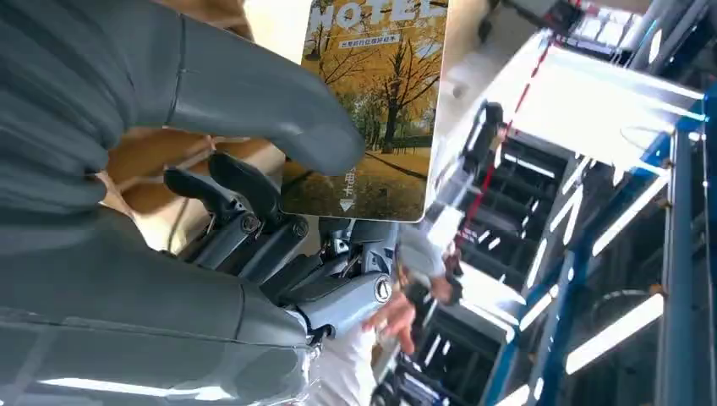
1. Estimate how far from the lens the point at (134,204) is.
Approximately 33cm
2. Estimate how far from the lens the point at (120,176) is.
Approximately 32cm
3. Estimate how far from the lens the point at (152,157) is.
Approximately 34cm
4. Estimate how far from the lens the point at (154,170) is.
Approximately 33cm
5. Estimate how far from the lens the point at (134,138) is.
Approximately 36cm
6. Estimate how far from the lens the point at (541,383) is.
Approximately 392cm
